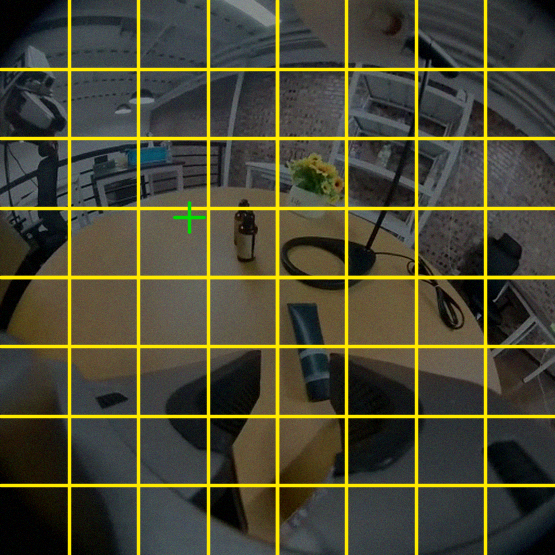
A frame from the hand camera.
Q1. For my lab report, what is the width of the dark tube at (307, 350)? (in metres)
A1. 0.03 metres wide.

